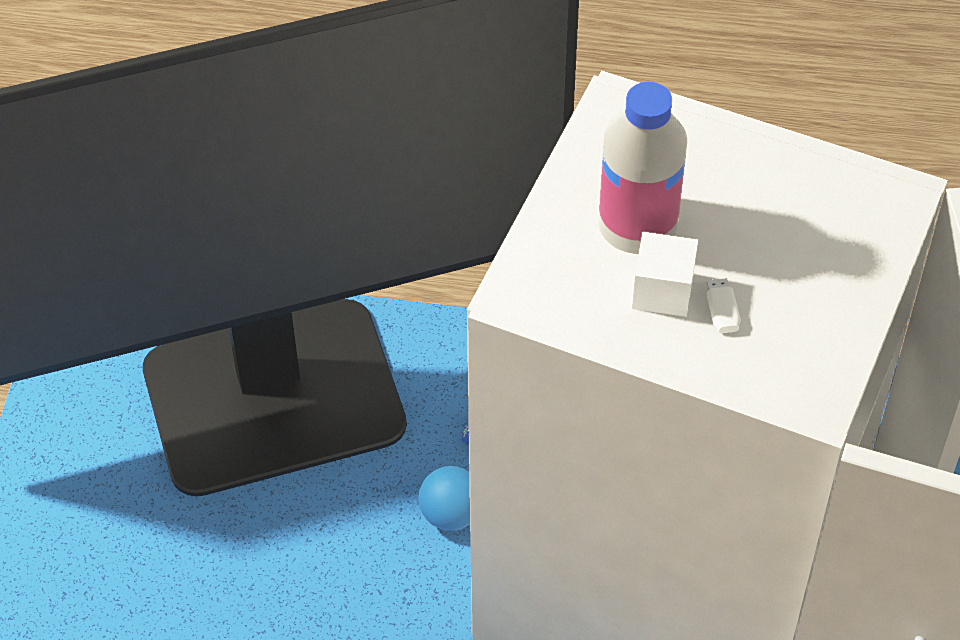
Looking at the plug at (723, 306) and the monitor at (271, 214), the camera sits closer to the plug.
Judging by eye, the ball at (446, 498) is 1.8 m from the camera.
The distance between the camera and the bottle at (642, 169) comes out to 1.4 m.
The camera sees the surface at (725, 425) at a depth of 1.4 m.
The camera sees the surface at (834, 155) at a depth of 1.5 m.
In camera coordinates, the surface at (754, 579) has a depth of 1.5 m.
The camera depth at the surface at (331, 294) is 1.8 m.
